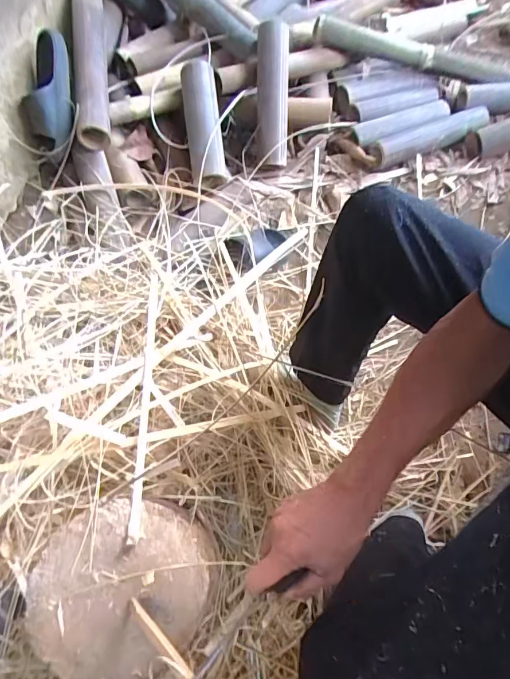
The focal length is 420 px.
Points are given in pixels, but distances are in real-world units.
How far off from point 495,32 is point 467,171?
70.8 centimetres

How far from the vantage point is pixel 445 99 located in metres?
1.289

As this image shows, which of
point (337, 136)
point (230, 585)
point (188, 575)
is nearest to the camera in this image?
point (188, 575)

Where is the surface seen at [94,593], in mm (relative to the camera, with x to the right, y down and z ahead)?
(-223, 357, 581)

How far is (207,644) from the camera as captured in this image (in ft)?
2.158

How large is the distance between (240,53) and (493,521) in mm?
1159

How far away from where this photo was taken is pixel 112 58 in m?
1.075

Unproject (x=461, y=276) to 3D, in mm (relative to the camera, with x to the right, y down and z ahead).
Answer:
(247, -74, 504)

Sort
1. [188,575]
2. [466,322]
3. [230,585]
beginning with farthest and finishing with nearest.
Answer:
[230,585]
[188,575]
[466,322]

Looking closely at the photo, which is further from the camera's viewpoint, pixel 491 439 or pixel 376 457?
pixel 491 439

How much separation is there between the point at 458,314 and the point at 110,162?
2.923 ft

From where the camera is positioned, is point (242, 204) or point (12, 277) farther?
point (242, 204)

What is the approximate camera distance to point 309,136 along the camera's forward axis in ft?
3.835

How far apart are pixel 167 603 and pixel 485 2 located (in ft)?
6.886

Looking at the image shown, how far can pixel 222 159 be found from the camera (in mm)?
1035

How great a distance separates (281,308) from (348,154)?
511 millimetres

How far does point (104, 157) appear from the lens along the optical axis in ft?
3.254

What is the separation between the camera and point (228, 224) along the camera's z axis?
1032mm

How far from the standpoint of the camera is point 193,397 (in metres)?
0.812

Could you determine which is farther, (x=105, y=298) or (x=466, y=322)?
(x=105, y=298)

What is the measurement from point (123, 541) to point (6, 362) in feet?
1.238

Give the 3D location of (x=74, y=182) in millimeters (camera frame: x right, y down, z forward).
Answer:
(-403, -350, 986)

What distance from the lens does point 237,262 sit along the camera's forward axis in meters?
0.986
